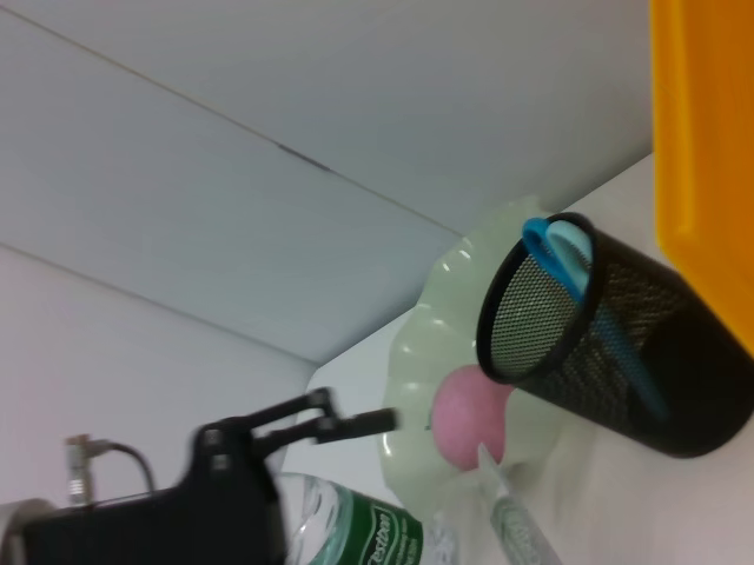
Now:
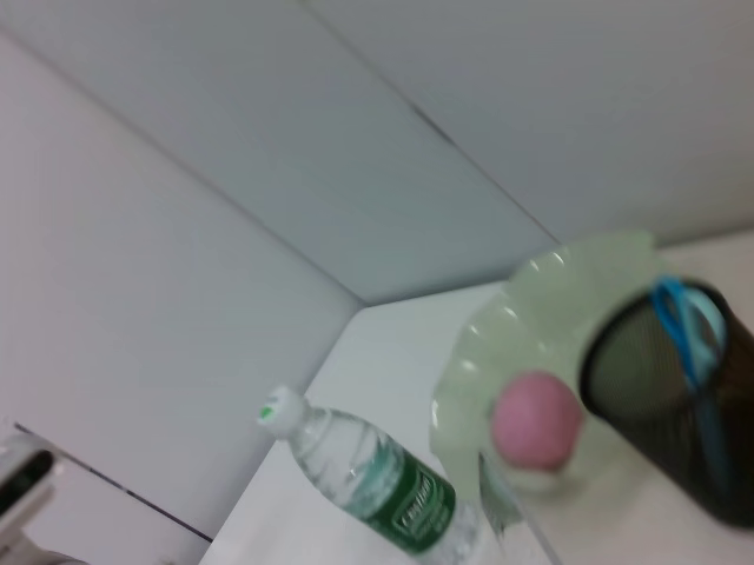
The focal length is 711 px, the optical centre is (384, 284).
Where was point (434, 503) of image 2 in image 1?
[397, 538]
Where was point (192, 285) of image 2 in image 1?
[132, 394]
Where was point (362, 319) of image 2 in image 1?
[316, 379]
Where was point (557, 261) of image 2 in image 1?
[462, 255]
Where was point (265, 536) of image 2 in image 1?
out of view
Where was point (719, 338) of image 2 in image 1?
[588, 257]
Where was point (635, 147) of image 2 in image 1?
[493, 117]
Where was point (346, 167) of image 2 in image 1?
[243, 227]
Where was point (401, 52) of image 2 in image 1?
[243, 92]
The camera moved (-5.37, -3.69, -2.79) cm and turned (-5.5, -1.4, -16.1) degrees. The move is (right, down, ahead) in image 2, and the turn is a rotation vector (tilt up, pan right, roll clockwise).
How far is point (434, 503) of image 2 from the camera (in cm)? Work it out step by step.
Same point in image 1: (397, 538)
Lens distortion: small
Without the rotation = (397, 538) rotated by (5.5, 1.4, 16.1) degrees = (354, 460)
Shift in x = 354 - 434 = -80 px
Pixels from centre = 354 - 384 = -30 px
Depth = (focal length * move right - pixels from centre * move ahead) / shift = (711 * (-5.37) - (-30) * (-2.79)) / (-80) = (-3818.07 - 83.7) / (-80) = -3901.77 / (-80) = 48.8 cm
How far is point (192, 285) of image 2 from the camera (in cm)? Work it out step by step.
Same point in image 1: (132, 394)
Lens distortion: small
Without the rotation = (132, 394) rotated by (5.5, 1.4, 16.1) degrees = (142, 255)
Shift in x = 142 - 192 = -50 px
Pixels from centre = 142 - 384 = -242 px
Depth = (focal length * move right - pixels from centre * move ahead) / shift = (711 * (-5.37) - (-242) * (-2.79)) / (-50) = (-3818.07 - 675.18) / (-50) = -4493.25 / (-50) = 89.9 cm
